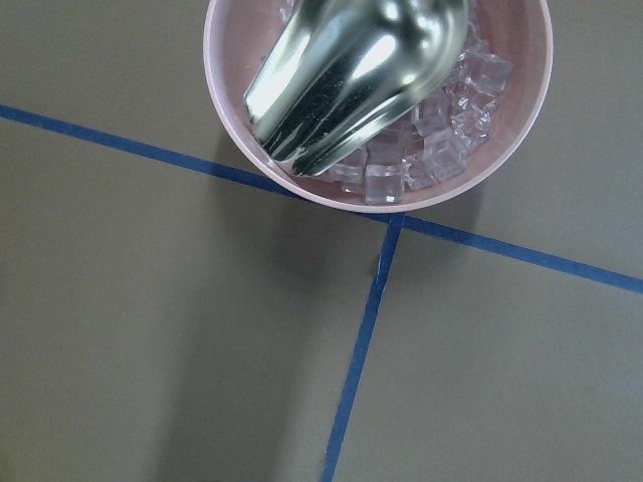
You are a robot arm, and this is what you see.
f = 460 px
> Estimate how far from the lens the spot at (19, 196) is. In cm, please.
36.3 cm.
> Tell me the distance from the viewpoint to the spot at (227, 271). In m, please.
Maybe 0.353 m.
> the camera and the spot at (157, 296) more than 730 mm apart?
No.
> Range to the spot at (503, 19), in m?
The depth is 0.299 m.
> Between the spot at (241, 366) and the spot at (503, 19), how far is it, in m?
Close to 0.299 m.
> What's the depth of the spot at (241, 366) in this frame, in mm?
About 346 mm from the camera.
